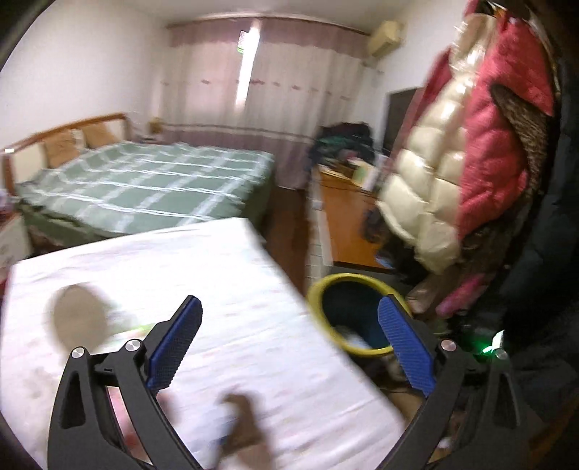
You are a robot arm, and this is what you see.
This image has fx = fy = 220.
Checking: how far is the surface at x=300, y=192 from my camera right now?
approximately 10.5 feet
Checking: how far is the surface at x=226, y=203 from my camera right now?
approximately 3.5 feet
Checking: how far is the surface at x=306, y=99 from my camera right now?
approximately 8.6 feet
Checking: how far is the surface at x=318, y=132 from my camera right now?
approximately 9.1 feet
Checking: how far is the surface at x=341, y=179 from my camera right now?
approximately 6.2 feet
